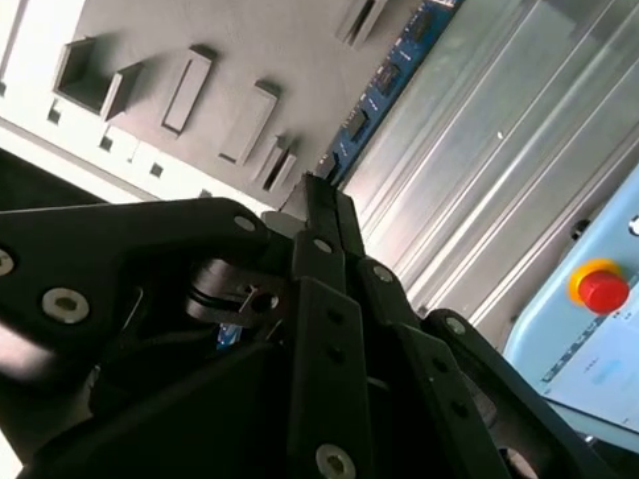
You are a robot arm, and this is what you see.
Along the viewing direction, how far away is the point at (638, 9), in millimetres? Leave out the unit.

342

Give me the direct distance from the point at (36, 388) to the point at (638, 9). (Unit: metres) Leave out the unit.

0.399

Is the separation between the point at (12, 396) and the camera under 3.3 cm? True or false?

false

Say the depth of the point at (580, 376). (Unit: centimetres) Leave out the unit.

42.1

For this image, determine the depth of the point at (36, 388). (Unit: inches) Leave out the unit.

2.7

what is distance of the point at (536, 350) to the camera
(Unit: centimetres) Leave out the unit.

40.1

